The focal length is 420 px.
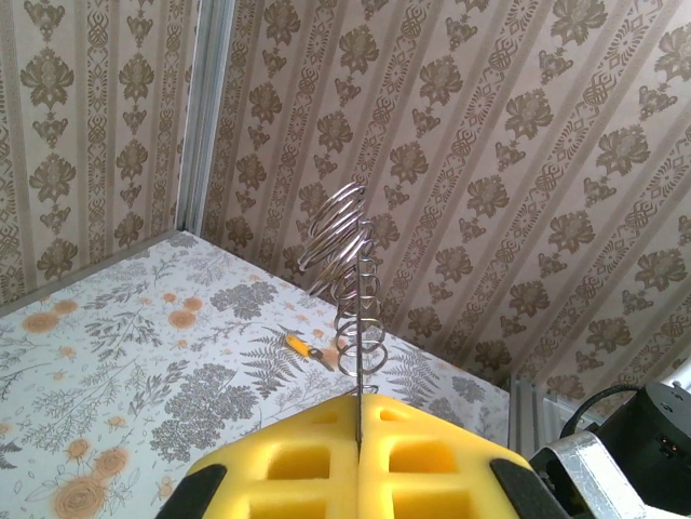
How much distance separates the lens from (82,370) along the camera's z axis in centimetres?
52.8

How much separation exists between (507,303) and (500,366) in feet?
0.439

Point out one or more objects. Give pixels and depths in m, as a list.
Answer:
- yellow key (302, 347): 0.678 m

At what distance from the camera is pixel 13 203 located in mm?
548

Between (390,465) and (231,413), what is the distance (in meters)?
0.524

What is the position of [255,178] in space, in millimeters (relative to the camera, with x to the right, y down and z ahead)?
(-185, -160, 827)

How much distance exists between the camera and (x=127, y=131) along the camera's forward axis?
672 millimetres

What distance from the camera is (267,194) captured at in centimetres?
83.1

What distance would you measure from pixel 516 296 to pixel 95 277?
2.314ft

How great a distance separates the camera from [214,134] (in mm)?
819

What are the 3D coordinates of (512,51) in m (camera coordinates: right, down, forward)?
(0.234, -0.299, 0.599)

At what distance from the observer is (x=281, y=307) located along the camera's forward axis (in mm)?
754

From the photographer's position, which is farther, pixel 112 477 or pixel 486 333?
pixel 486 333

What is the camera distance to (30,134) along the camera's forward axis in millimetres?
531

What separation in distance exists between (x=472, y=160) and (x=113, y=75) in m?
0.554

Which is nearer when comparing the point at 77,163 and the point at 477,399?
the point at 77,163

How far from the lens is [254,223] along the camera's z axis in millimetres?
869

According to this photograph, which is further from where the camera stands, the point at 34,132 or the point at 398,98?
the point at 398,98
